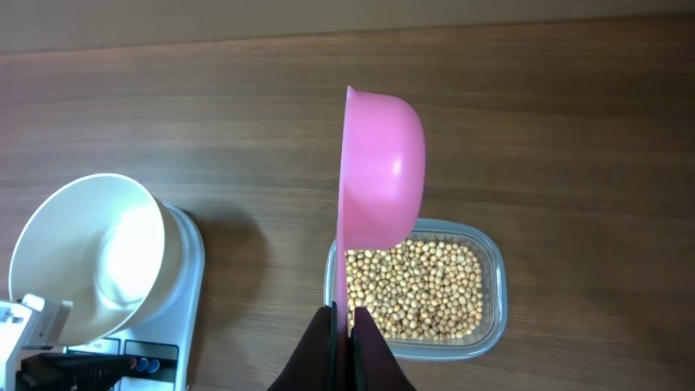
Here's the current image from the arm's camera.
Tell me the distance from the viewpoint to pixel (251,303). 403 mm.
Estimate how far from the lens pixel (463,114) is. 435 mm.
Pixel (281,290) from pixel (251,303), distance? 38 mm.
